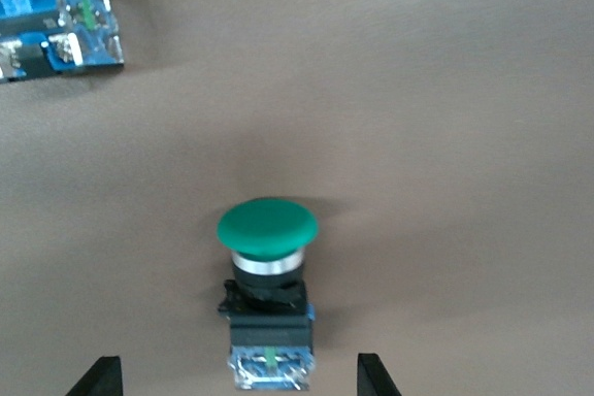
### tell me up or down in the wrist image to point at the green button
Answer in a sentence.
The answer is up.

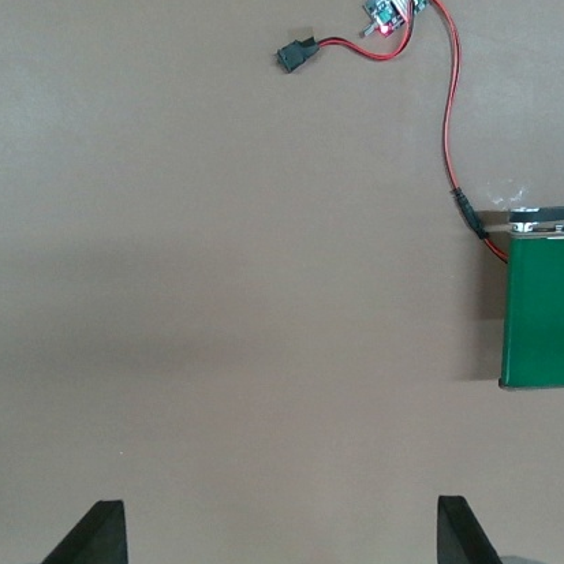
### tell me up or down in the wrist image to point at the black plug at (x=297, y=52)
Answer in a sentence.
The answer is up.

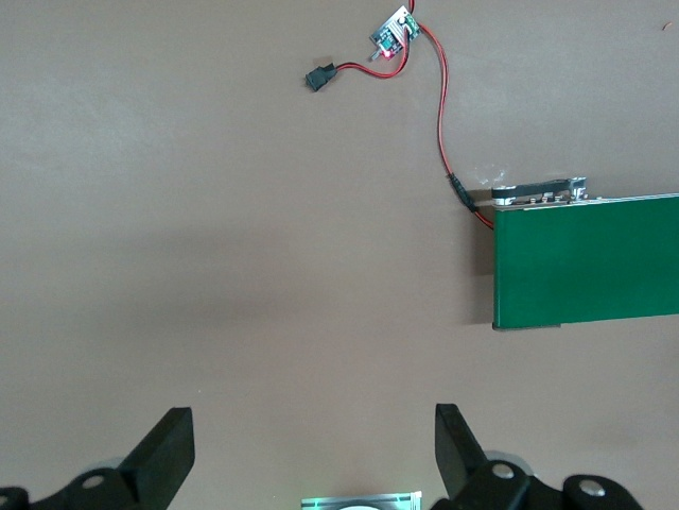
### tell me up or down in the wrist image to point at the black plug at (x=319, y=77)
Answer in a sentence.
The answer is up.

